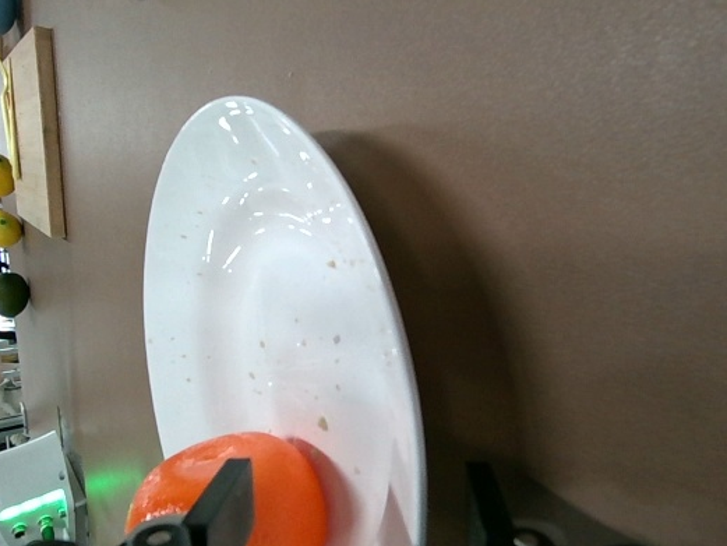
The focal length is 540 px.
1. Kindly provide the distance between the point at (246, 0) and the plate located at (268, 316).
approx. 146 mm
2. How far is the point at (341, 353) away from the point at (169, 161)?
approx. 121 mm
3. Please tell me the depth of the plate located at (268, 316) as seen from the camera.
approx. 244 mm
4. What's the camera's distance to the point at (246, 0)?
approx. 256 mm
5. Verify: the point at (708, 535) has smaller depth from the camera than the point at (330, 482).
yes
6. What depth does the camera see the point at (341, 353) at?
approx. 197 mm
